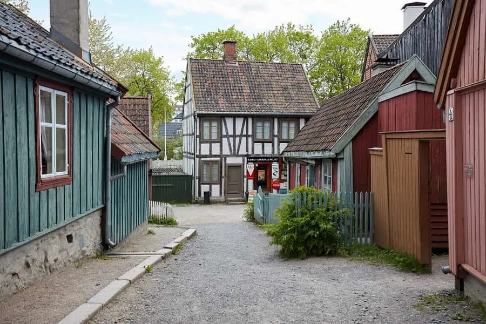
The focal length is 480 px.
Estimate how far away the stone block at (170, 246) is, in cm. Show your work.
Opposite edges: (163, 247), (179, 243)
Physical span ≈ 37.8 cm
Span in pixels = √((179 - 163)² + (247 - 243)²) = 16 px
Distance from the camera = focal length × physical span / span in pixels = 480 × 37.8 / 16 = 1134.0 cm
